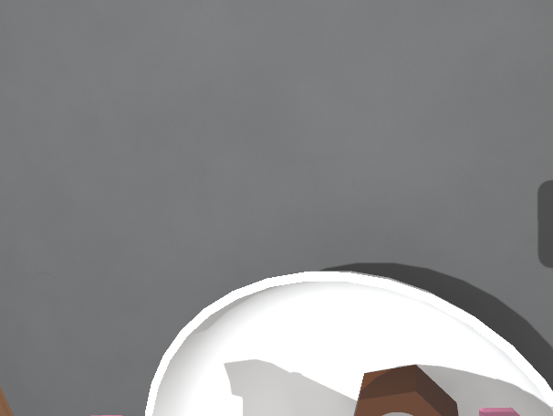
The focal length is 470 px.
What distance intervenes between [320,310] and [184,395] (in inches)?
2.58

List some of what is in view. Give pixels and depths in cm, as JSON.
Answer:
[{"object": "nut", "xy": [403, 397], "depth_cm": 17.7}]

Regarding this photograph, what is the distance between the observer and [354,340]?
0.665ft

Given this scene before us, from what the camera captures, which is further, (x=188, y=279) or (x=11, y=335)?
(x=11, y=335)

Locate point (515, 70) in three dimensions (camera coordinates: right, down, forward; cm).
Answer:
(8.7, -5.0, 17.0)

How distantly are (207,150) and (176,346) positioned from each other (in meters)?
0.09

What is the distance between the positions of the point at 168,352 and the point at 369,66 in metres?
0.13

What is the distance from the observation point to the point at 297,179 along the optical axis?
20.0cm

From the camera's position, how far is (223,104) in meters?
0.20

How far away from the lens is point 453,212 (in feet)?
0.61

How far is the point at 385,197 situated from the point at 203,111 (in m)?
0.09

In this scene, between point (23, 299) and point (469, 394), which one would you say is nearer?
point (469, 394)

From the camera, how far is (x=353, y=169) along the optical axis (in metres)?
0.19

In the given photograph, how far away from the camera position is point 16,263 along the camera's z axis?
252 mm

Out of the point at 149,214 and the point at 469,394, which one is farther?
the point at 149,214

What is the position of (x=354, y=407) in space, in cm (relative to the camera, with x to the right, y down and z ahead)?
(3.5, 8.8, 20.9)

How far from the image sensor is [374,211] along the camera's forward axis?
194 mm

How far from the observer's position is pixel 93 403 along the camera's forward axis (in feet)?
0.84
